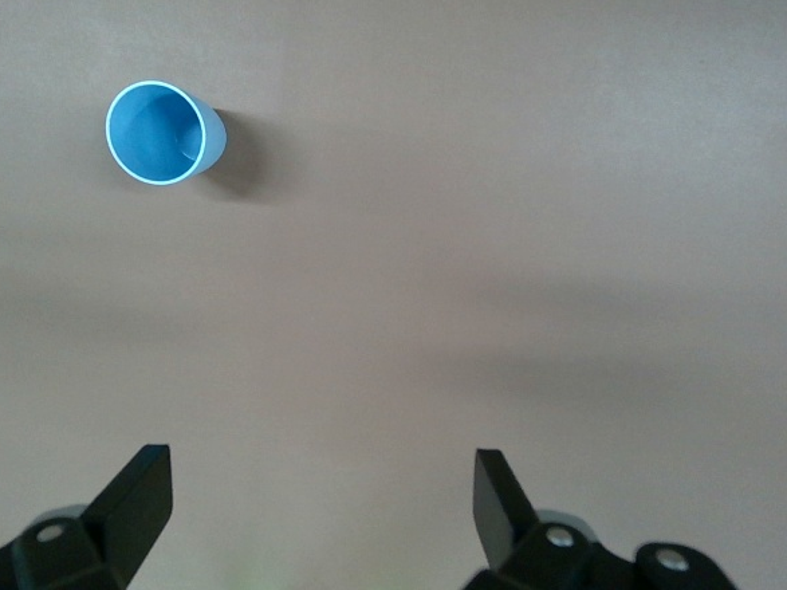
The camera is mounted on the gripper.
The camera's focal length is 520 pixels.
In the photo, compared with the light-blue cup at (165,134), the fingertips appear lower.
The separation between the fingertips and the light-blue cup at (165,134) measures 40.7cm.
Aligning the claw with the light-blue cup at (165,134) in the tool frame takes 16.9cm left and 14.8cm up.
